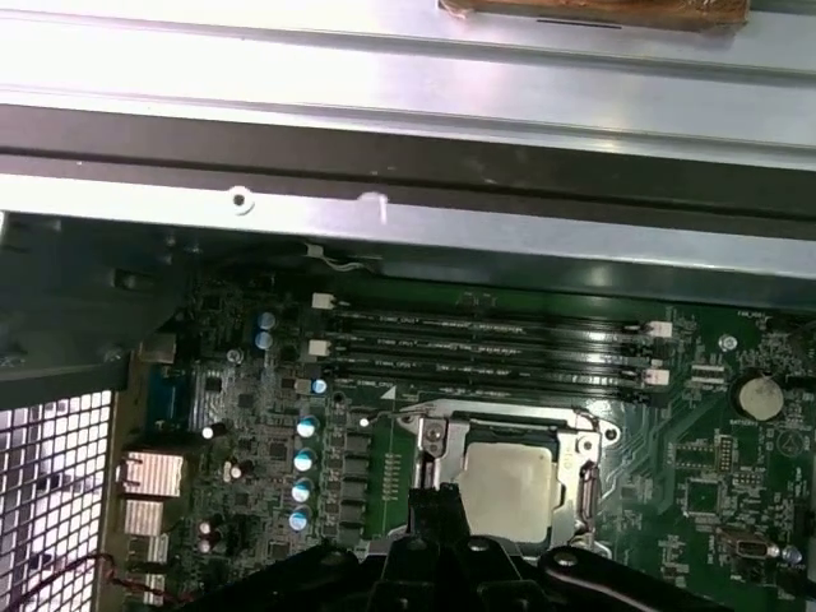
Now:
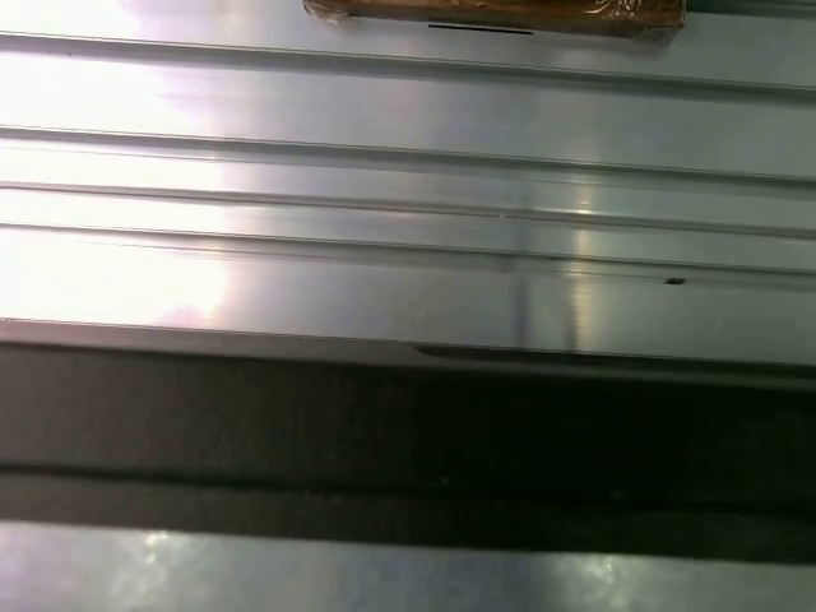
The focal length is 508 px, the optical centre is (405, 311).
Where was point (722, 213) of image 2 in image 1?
hidden
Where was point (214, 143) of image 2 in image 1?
[359, 112]
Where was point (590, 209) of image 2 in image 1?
hidden
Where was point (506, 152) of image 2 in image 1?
[596, 125]
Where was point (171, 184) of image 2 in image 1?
hidden
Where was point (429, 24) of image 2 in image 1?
[537, 19]
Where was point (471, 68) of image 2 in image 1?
[569, 55]
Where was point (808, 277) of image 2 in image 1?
out of view
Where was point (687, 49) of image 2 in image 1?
[748, 42]
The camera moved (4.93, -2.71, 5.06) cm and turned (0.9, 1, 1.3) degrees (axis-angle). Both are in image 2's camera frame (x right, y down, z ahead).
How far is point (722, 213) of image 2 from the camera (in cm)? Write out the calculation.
In image 1: hidden, so can't triangulate
Estimated depth: about 21.5 cm
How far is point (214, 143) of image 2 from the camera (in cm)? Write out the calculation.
In image 1: (359, 112)
Lens distortion: small
Corrected for the turn = (359, 112) rotated by (-0.9, -1, -1.3) degrees = (346, 122)
Disparity in x = 346 - 214 = 132 px
Pixels from centre = 346 - 405 = -59 px
Depth = (focal length * move right - pixels from centre * move ahead) / disparity = (508 * 4.93 - (-59) * 5.06) / 132 = (2504.44 - (-298.54)) / 132 = 2802.98 / 132 = 21.2 cm
